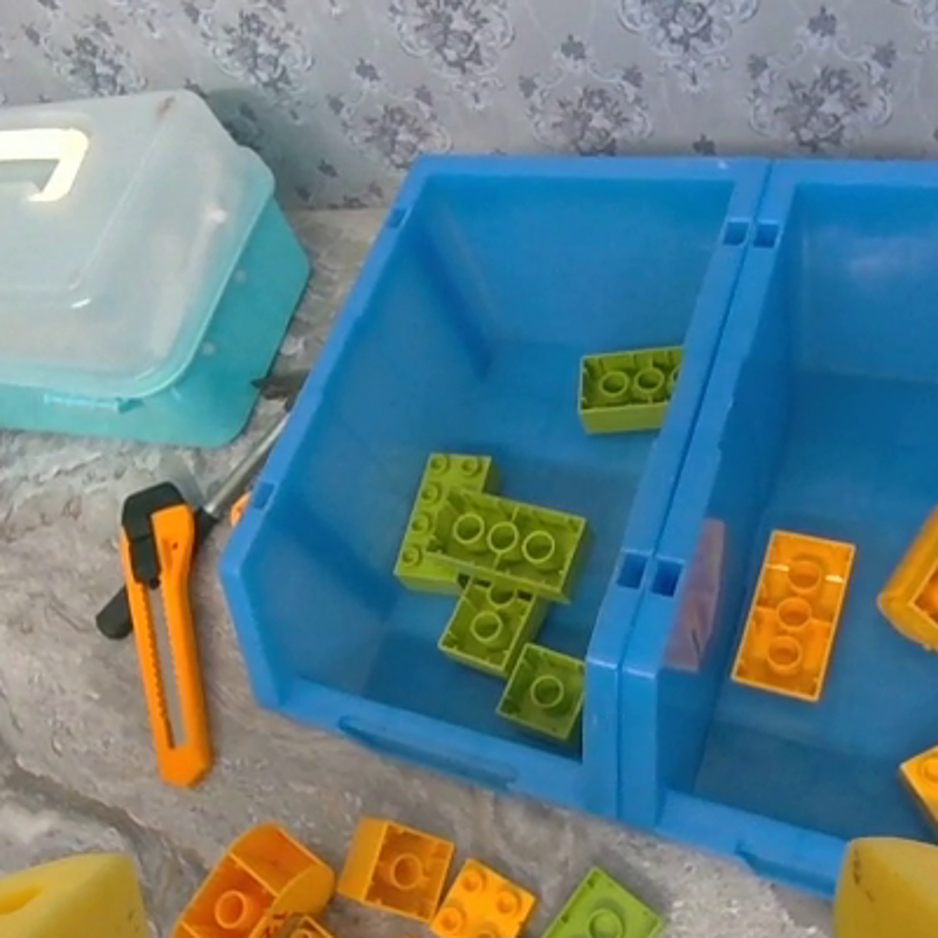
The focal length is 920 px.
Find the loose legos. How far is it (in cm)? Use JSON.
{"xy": [398, 864], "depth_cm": 36.3}
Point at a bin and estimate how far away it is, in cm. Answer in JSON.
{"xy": [653, 604], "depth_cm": 27.4}
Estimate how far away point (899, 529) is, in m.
0.371
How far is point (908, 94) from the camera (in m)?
0.424
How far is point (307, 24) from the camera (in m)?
0.474
